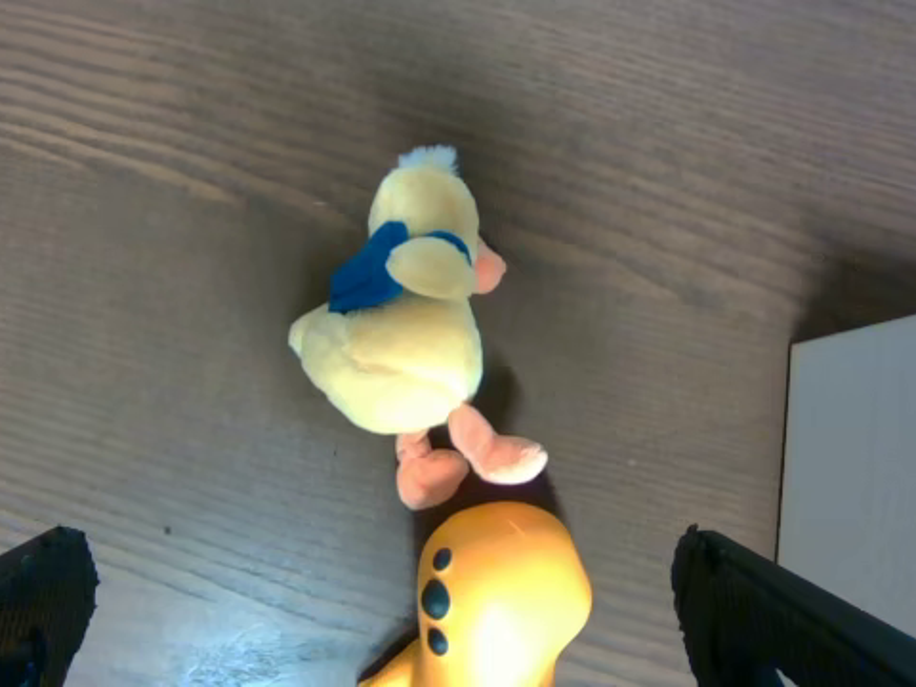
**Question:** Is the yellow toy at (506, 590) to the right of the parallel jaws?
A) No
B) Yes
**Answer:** B

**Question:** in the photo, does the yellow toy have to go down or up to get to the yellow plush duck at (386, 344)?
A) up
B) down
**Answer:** A

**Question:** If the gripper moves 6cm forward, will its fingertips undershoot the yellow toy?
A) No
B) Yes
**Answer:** B

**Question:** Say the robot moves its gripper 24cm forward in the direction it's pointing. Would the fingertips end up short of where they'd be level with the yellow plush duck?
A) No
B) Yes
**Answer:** A

